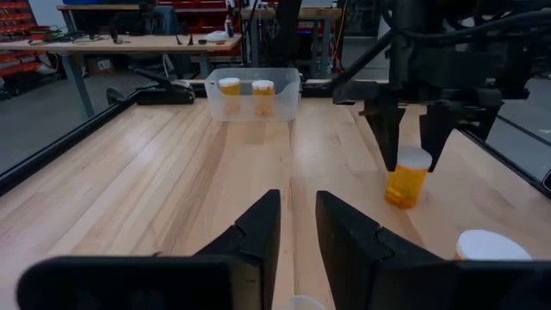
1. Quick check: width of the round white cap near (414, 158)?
About 3.8 cm.
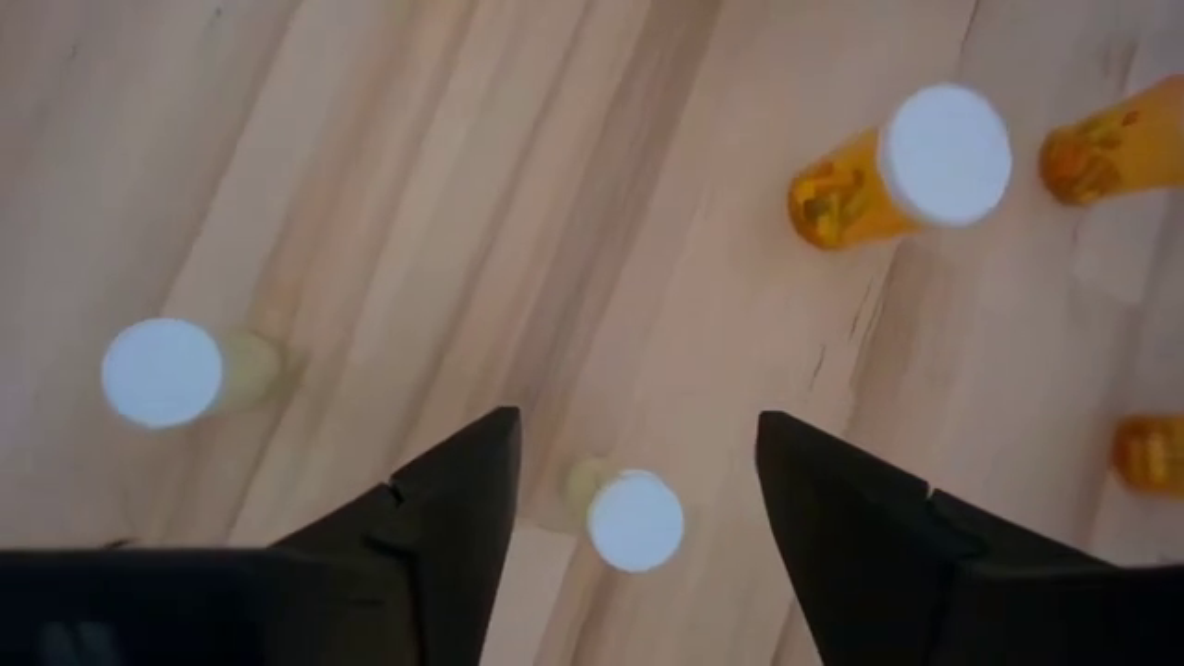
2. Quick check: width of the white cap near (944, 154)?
About 4.3 cm.
